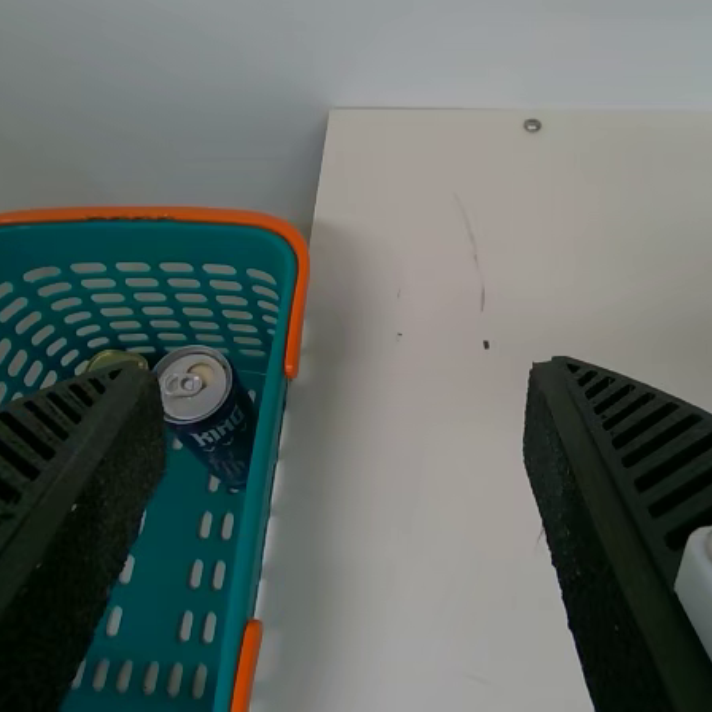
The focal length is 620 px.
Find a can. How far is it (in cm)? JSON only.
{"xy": [207, 406], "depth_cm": 38.5}
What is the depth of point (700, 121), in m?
0.499
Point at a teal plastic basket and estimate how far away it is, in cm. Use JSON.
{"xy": [2, 310], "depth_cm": 45.2}
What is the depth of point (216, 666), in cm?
44.5
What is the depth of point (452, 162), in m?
0.489
